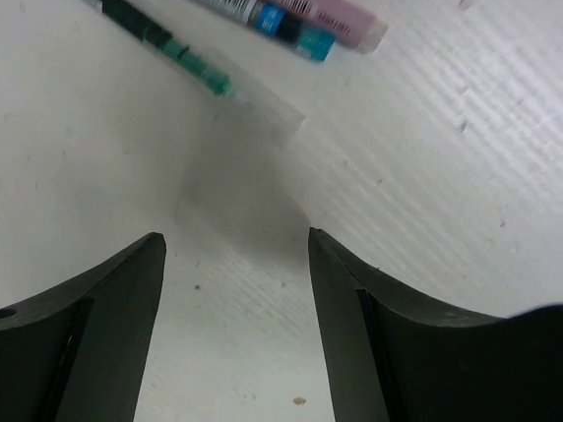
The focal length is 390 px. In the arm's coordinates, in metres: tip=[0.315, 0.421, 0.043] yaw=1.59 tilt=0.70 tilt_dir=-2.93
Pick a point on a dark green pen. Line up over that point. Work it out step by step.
Dark green pen: at (126, 16)
Where the gripper would land: (242, 230)
Gap right in the image ≈ -0.039 m
Gap up in the image ≈ 0.082 m
Image right, in the arm's axes = (cos(yaw), sin(yaw)) = (cos(1.59), sin(1.59)) = (-0.019, 1.000)
Image up, in the arm's axes = (-sin(yaw), cos(yaw)) = (-1.000, -0.019)
Move = gap right × image right + gap up × image up = -0.039 × (-0.019, 1.000) + 0.082 × (-1.000, -0.019) = (-0.081, -0.041) m
Target = tip + move = (0.315, 0.421) + (-0.081, -0.041) = (0.234, 0.380) m
Length of the move = √((-0.081)² + (-0.041)²) = 0.091 m
Lined up already (within 0.02 m)? 0.091 ≥ 0.02, so no
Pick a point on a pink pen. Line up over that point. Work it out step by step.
Pink pen: at (356, 26)
Where the gripper would land: (242, 230)
Gap right in the image ≈ 0.041 m
Gap up in the image ≈ 0.074 m
Image right, in the arm's axes = (cos(yaw), sin(yaw)) = (cos(1.59), sin(1.59)) = (-0.019, 1.000)
Image up, in the arm's axes = (-sin(yaw), cos(yaw)) = (-1.000, -0.019)
Move = gap right × image right + gap up × image up = 0.041 × (-0.019, 1.000) + 0.074 × (-1.000, -0.019) = (-0.075, 0.040) m
Target = tip + move = (0.315, 0.421) + (-0.075, 0.040) = (0.240, 0.461) m
Length of the move = √((-0.075)² + 0.040²) = 0.085 m
Lined up already (within 0.02 m)? 0.085 ≥ 0.02, so no
